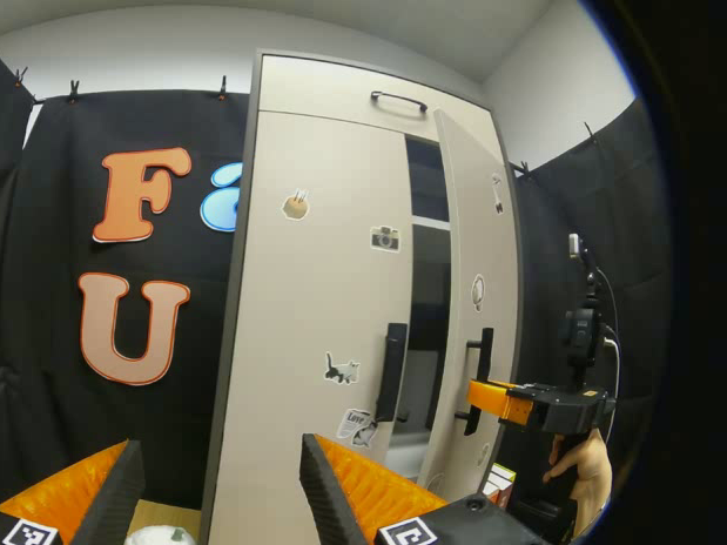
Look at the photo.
the surface at [354, 155] depth - 562 mm
the surface at [285, 410] depth value - 477 mm
proximity winner the surface at [271, 152] vs the surface at [344, 504] - The surface at [344, 504]
distance from camera to the surface at [175, 28] - 1566 mm
estimated depth of the surface at [208, 414] - 947 mm
the surface at [312, 290] observed depth - 509 mm
distance from the surface at [175, 28] to the surface at [208, 414] - 2275 mm
